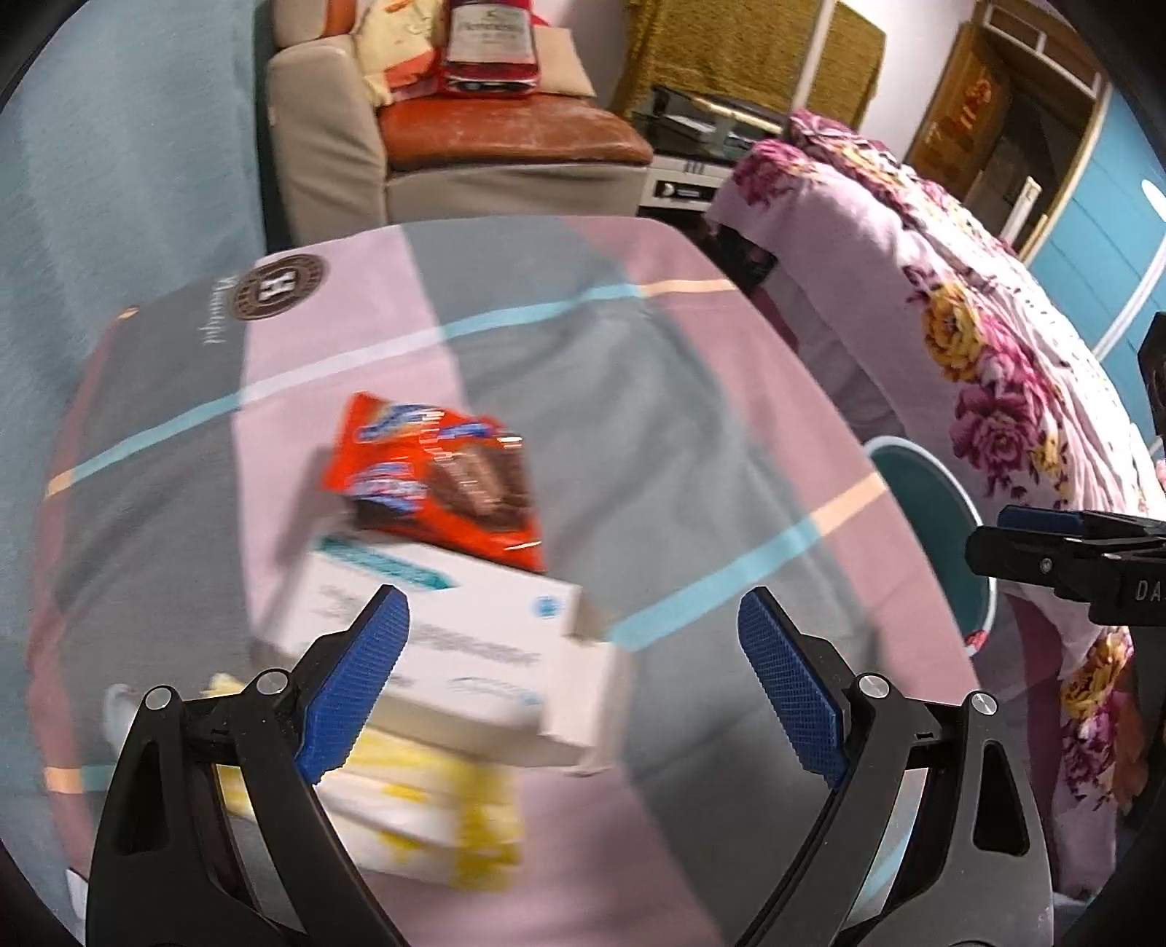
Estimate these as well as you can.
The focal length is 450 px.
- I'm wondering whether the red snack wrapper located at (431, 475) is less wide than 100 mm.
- Yes.
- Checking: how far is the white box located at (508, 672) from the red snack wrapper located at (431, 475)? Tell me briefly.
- Somewhere around 78 mm.
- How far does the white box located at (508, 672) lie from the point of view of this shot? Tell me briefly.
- It's roughly 149 mm from the lens.
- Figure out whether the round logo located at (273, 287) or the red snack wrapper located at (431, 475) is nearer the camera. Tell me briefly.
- The red snack wrapper is closer.
